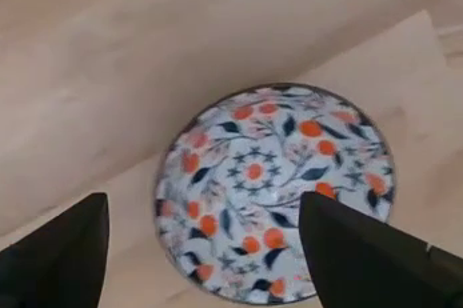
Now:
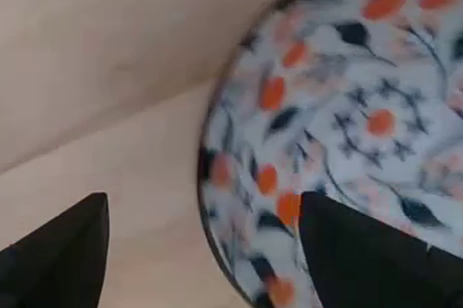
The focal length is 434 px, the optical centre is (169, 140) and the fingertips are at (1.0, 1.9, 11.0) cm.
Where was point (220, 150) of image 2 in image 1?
[164, 198]
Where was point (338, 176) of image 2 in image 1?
[235, 204]
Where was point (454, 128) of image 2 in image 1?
[292, 170]
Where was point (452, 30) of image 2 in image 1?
[280, 121]
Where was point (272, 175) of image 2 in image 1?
[196, 207]
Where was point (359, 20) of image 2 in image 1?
[232, 121]
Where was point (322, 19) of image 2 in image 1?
[212, 123]
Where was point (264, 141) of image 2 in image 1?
[189, 189]
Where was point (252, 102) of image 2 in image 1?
[180, 170]
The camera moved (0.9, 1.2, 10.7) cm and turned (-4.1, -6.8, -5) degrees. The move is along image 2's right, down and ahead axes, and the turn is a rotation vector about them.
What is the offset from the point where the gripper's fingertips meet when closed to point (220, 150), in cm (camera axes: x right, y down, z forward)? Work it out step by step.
Match in image 1: (164, 198)
Lens distortion: small, but there's too little parallax to triangulate reliably
Depth ≈ 11.2 cm
Right of the camera = (x - centre x) · depth / focal length = (220 - 169) · 11.2 / 434 = 1.3 cm
Down from the camera = (y - centre y) · depth / focal length = (150 - 140) · 11.2 / 434 = 0.3 cm
Offset = (right, down, depth) - fingertips = (1.3, 0.3, 11.2) - (1.0, 1.9, 11.0) = (0.3, -1.6, 0.2) cm
Would the fingertips close on that exact spot? maybe
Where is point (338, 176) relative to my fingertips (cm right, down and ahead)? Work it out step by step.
Match in image 1: (235, 204)
Lens distortion: small
Corrected for the turn = (235, 204) rotated by (4.1, 6.8, 5) degrees = (283, 182)
Disparity in x = 283 - 338 = -55 px
Pixels from centre = 283 - 169 = 114 px
Depth = (focal length · move right - pixels from centre · move ahead) / disparity = (434 · 0.9 - 114 · 10.7) / (-55) = (390.6 - 1219.8) / (-55) = -829.2 / (-55) = 15.1 cm
Right of the camera = (x - centre x) · depth / focal length = (338 - 169) · 15.1 / 434 = 5.9 cm
Down from the camera = (y - centre y) · depth / focal length = (176 - 140) · 15.1 / 434 = 1.3 cm
Offset = (right, down, depth) - fingertips = (5.9, 1.3, 15.1) - (1.0, 1.9, 11.0) = (4.9, -0.6, 4.1) cm
Would the fingertips close on that exact spot? no
